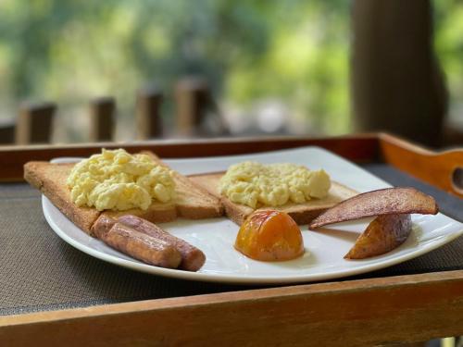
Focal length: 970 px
deeper of pixel (245, 199) and the sausage at (137, 243): pixel (245, 199)
distance from camera to the scrambled egg at (272, 184): 67.7 centimetres
pixel (231, 177) depth from viewpoint: 69.0 centimetres
